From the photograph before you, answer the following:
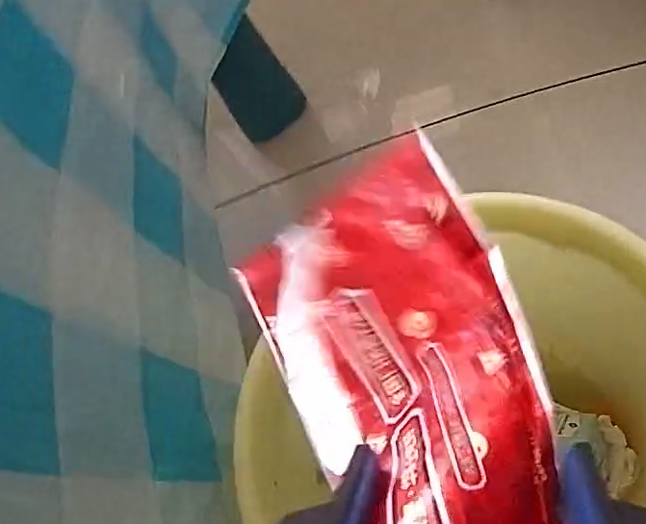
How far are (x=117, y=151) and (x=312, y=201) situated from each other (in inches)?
13.16

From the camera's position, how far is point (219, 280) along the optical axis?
360 mm

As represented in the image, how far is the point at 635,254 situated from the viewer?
0.704 feet

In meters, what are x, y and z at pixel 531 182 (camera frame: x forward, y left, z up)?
(0.518, -0.189, 0.076)

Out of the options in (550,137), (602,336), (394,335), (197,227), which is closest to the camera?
(394,335)

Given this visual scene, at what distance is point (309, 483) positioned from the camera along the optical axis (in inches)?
11.29

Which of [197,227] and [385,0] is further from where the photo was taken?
[385,0]

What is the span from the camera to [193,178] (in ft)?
1.216

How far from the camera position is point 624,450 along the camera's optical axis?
32.0 centimetres

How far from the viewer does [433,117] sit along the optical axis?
0.579 m

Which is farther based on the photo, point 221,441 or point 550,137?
point 550,137

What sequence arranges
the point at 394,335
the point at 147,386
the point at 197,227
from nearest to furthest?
the point at 394,335 < the point at 147,386 < the point at 197,227

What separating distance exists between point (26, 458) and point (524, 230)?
0.215m

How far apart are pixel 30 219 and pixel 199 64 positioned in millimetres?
270

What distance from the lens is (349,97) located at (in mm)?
625

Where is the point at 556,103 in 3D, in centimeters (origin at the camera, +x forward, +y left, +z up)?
(53.6, -22.2, 16.1)

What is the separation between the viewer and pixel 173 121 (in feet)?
1.181

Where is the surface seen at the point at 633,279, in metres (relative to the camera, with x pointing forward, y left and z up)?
(0.225, -0.130, -0.006)

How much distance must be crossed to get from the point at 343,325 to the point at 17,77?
165 mm

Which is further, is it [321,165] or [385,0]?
[385,0]

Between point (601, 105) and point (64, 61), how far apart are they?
482mm

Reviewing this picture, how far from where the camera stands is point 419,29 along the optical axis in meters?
0.628

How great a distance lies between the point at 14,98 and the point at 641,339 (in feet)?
0.946
